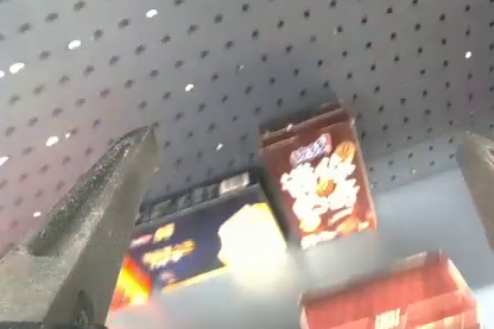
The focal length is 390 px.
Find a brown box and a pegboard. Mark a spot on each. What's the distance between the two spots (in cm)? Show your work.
Brown box: pixel (311, 147), depth ≈ 37.5 cm
Pegboard: pixel (68, 45), depth ≈ 33.1 cm
Gap in the image plane ≈ 22.8 cm
Depth gap = 37.5 − 33.1 = 4.4 cm
Total distance = √(gap in the image plane² + depth gap²) = √(22.8² + 4.4²) = 23.2 cm
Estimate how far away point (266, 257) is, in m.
0.464
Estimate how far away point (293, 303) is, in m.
0.405
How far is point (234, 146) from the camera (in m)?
0.418
